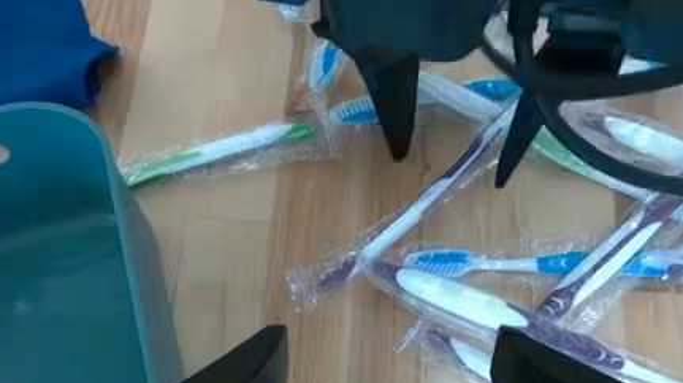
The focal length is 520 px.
If a marble started at the teal tray @ x=10, y=274 and rolled straight toward the left edge of the photo, would it cross the photo's centre line?
(a) yes (b) no
(b) no
To remove the part of the teal tray @ x=10, y=274 from the shot by discarding one half, left or right, which half goes?
(a) left (b) right
(a) left
